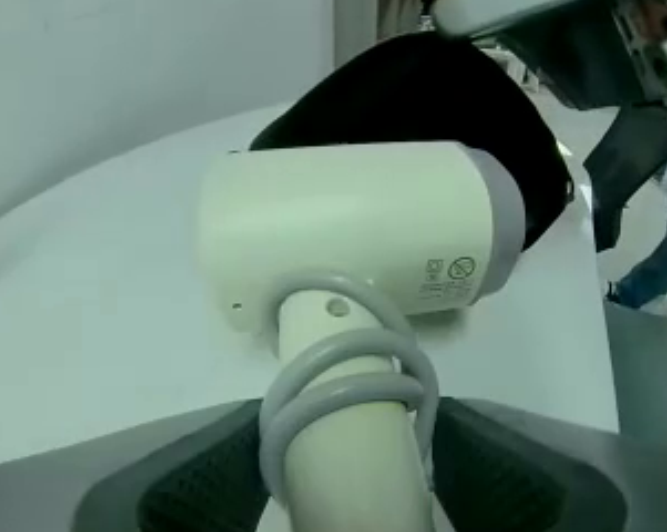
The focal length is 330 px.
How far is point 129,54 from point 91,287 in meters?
0.357

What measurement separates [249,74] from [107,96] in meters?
0.346

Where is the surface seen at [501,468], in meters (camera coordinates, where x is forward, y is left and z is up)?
(0.062, -0.036, -0.045)

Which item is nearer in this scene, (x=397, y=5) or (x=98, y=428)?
(x=98, y=428)

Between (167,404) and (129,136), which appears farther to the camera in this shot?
(129,136)

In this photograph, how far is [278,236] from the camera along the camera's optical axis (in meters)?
0.103

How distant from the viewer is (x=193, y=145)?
1.252ft

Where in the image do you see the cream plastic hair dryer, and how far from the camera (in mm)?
(351,231), 103 mm

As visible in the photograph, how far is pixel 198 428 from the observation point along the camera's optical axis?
0.071 meters

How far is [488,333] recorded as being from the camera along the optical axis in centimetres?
18.4

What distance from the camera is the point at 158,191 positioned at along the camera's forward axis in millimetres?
302

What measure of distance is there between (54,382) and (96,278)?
8.4cm

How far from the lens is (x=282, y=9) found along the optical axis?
662 millimetres

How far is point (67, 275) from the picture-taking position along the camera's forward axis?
0.718ft

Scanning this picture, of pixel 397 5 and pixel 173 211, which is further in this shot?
pixel 397 5

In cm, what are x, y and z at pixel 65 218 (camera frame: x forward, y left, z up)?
(27.3, 25.7, 4.2)

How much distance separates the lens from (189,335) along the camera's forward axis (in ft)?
0.610

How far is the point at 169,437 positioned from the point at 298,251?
61 mm
